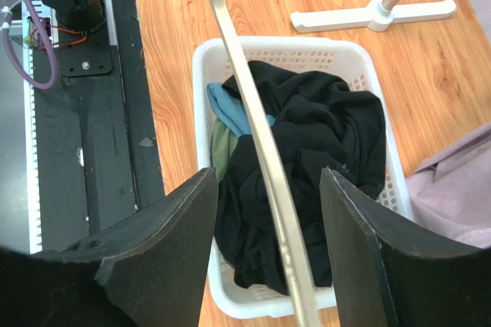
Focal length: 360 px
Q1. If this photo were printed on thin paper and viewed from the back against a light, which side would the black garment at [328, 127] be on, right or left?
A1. left

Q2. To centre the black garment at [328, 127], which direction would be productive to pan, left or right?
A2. right

